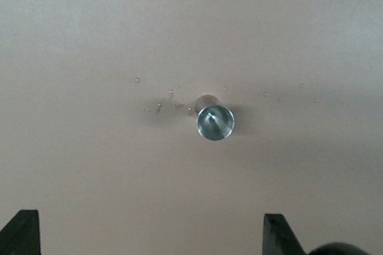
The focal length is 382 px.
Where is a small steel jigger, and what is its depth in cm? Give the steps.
Position in the image: (216, 122)
Edges: (197, 119), (233, 114)
Apparent span = sqrt((233 - 197)^2 + (119 - 114)^2) = 36 px
Actual span: about 4.7 cm
Depth = focal length * actual span / apparent span = 382 * 4.7 / 36 = 49.9 cm
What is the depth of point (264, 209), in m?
0.624
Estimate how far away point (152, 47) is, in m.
0.592
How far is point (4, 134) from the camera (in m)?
0.610
